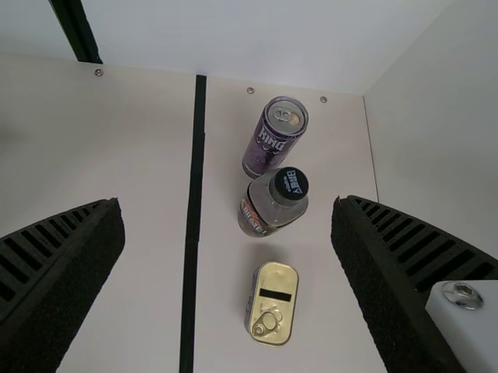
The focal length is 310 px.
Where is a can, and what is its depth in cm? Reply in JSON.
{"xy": [282, 123], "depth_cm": 36.3}
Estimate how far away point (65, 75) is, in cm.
49.1
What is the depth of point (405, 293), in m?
0.068
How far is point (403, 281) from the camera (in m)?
0.071
